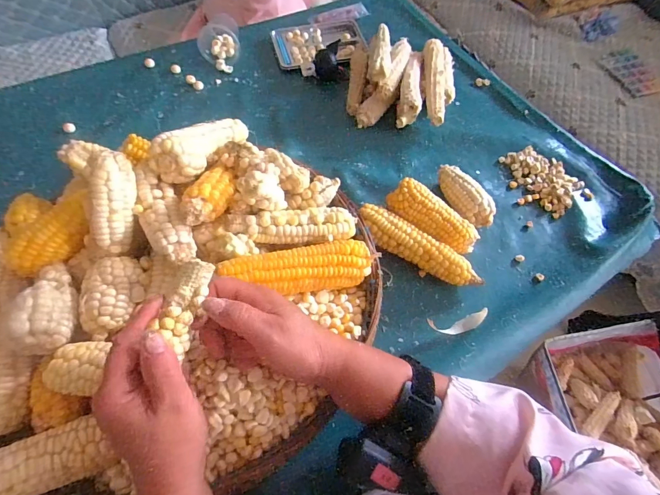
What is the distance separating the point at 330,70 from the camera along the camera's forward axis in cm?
61.6

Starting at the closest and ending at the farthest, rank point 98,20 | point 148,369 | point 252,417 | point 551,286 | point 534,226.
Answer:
point 148,369 < point 252,417 < point 551,286 < point 534,226 < point 98,20

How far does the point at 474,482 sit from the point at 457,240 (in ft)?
0.82

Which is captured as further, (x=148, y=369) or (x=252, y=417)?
(x=252, y=417)

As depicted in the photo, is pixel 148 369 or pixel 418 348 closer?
pixel 148 369

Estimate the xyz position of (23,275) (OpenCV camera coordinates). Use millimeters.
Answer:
(-267, 25, 357)

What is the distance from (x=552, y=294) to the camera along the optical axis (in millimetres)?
425

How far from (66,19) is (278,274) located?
1239 mm

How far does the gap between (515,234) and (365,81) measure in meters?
0.33

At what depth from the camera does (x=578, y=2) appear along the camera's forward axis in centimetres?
117.1

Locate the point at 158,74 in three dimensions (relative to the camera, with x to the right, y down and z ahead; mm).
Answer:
(-274, -282, 638)

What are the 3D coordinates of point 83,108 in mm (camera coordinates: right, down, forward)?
(-366, -208, 600)

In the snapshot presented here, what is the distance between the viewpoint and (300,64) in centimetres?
62.0

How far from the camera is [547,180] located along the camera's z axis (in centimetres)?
50.8

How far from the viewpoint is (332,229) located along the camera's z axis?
0.39 metres

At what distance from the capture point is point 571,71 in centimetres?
103.9

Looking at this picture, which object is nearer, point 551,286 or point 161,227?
point 161,227

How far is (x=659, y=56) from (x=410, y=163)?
110.6 centimetres

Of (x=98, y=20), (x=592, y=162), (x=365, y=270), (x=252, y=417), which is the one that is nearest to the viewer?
(x=252, y=417)

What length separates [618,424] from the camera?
0.66 m

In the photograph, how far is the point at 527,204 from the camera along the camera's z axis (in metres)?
0.49

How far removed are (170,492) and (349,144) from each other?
455 mm

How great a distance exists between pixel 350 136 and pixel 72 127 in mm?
399
